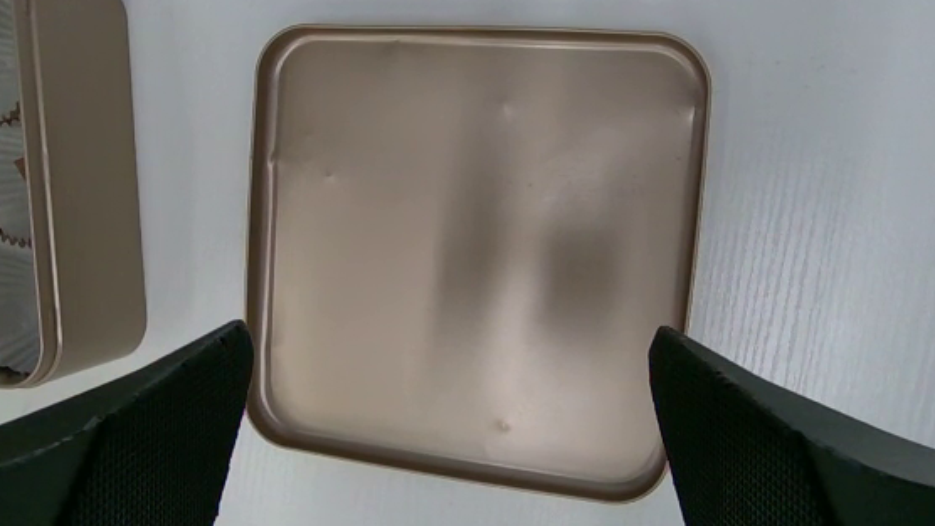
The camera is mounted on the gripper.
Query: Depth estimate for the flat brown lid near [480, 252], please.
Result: 27.5 centimeters
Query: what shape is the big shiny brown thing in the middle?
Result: it's roughly square with rounded corners.
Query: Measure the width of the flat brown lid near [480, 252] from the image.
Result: 19.0 centimeters
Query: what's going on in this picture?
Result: a gripper's two black fingers are over a flat, brownish metal lid or tray on a pale surface, with part of an open tin at the left edge.
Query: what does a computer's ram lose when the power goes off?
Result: the data stored in it
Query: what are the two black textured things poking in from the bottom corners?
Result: the gripper's fingers
